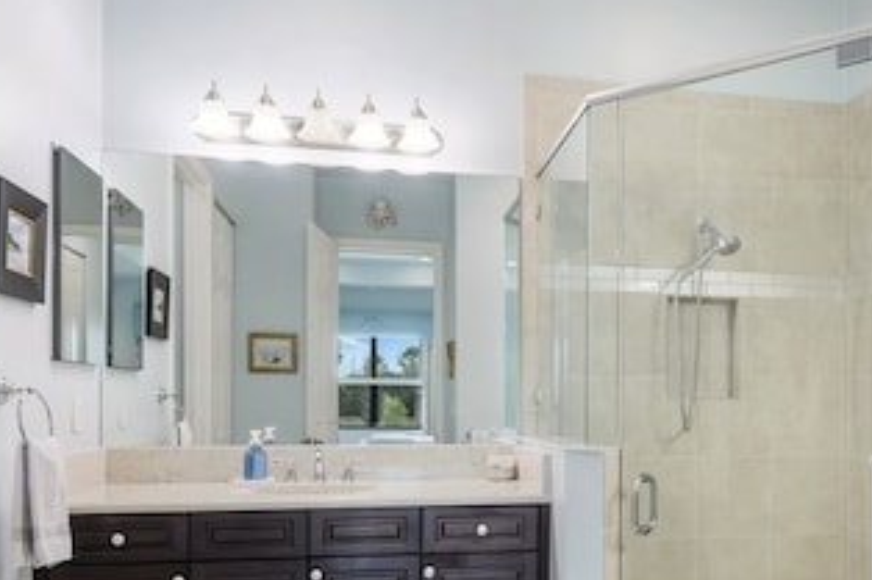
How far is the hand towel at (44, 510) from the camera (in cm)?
200.8
